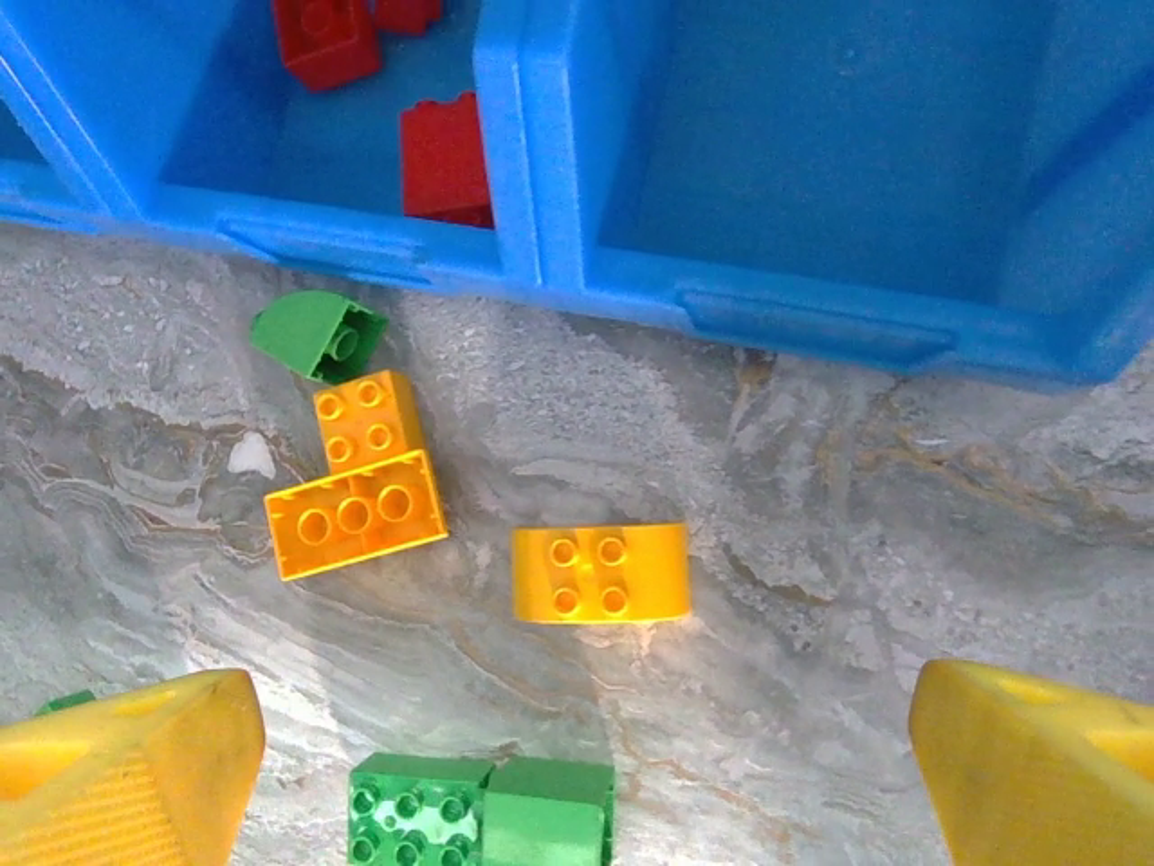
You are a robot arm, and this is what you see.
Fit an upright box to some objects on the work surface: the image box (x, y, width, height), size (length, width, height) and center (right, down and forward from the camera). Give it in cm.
1. yellow toy block: [512, 523, 179, 101], [5.8, 3.1, 2.3], [0.8, 4.7, 24.1] cm
2. green toy block: [251, 290, 137, 94], [3.2, 3.1, 3.1], [-9.5, -3.7, 26.3] cm
3. yellow toy block: [314, 372, 112, 102], [3.5, 3.0, 2.3], [-7.4, -0.3, 26.1] cm

